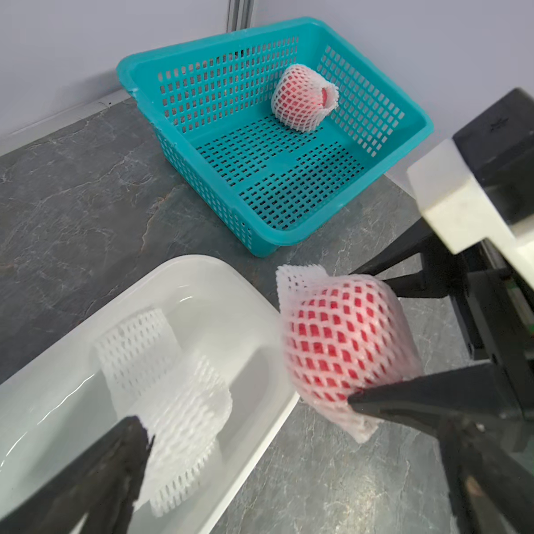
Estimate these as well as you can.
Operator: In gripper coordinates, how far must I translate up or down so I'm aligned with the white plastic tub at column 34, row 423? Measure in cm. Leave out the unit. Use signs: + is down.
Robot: 13.0
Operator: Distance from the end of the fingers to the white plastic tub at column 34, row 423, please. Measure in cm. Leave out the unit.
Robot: 26.1
